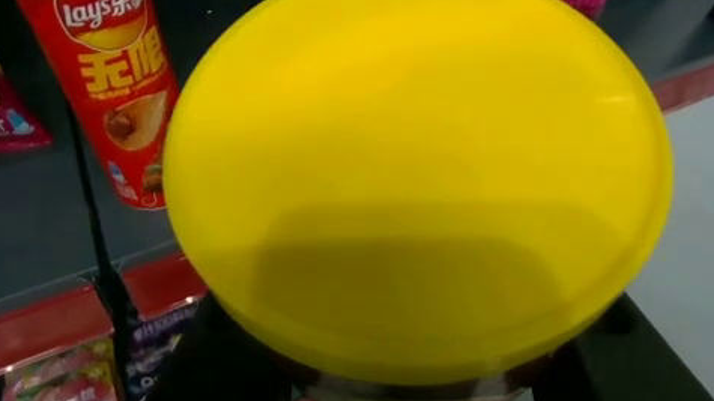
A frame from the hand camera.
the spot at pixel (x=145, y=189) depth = 0.352 m
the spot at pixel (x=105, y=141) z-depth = 0.317 m
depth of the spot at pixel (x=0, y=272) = 0.328 m
